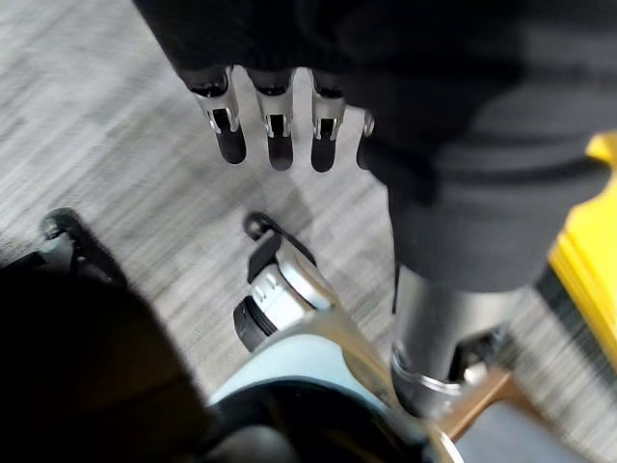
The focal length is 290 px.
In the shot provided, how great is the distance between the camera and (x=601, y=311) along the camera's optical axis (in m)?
0.424

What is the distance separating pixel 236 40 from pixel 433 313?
9.2 centimetres

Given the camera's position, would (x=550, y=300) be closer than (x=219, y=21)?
No

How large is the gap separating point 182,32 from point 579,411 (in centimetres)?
112.7

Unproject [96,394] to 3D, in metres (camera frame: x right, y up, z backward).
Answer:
(-0.071, -0.050, -0.094)

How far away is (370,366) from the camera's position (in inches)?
6.89

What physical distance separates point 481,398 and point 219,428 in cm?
59.9

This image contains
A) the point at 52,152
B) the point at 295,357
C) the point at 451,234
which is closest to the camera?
the point at 451,234

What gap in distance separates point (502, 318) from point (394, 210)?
47 millimetres

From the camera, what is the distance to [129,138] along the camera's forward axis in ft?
1.726

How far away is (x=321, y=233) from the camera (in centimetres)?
58.3

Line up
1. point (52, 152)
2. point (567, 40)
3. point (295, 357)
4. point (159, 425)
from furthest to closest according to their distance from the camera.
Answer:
point (52, 152) → point (295, 357) → point (159, 425) → point (567, 40)

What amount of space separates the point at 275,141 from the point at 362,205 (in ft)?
1.401

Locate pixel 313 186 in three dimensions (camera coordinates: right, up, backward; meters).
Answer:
(-0.005, 0.103, -0.569)

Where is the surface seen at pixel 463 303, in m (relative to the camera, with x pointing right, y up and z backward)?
(0.041, -0.018, -0.082)

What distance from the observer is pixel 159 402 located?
0.104 m

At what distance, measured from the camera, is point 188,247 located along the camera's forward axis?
1.816ft

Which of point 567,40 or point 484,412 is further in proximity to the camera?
point 484,412

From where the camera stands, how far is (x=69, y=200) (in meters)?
0.521

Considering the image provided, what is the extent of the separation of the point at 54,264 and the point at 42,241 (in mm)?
68

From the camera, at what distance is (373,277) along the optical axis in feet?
1.994

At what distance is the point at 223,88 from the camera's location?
0.424 ft
